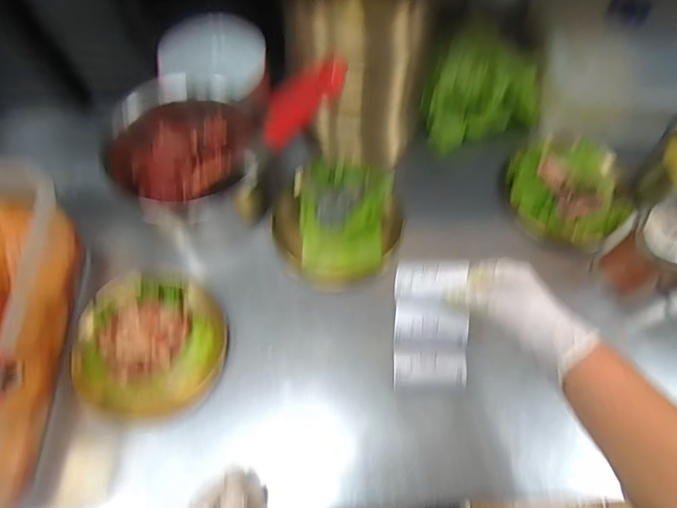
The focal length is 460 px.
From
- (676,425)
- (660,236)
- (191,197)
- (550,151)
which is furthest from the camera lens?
(550,151)

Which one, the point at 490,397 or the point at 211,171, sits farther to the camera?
the point at 211,171

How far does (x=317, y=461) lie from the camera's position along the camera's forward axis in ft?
1.626

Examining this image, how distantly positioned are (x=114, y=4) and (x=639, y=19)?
2.201ft

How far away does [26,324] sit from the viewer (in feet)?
1.461

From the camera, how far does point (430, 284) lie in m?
0.501

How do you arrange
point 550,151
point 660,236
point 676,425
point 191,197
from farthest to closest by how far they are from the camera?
1. point 550,151
2. point 191,197
3. point 660,236
4. point 676,425

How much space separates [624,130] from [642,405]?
1.502ft

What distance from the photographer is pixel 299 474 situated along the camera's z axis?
0.491 meters

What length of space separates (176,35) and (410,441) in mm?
555

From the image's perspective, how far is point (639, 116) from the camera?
0.636 m

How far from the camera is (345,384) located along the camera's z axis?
0.520m

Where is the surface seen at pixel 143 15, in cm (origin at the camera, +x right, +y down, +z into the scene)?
(-23.1, -28.3, 55.4)

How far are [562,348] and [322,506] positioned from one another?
289 mm

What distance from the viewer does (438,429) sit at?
1.620ft

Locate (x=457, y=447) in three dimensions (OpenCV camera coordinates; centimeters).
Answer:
(12.7, 20.5, 48.9)

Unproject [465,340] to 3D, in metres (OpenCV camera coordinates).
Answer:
(0.138, 0.094, 0.500)

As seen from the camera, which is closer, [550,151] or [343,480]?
[343,480]

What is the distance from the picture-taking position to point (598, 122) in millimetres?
644

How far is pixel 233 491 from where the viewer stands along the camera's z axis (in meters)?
0.413

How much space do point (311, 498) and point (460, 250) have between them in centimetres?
34.8

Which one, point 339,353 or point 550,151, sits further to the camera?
point 550,151

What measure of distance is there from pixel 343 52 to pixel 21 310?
42.0cm
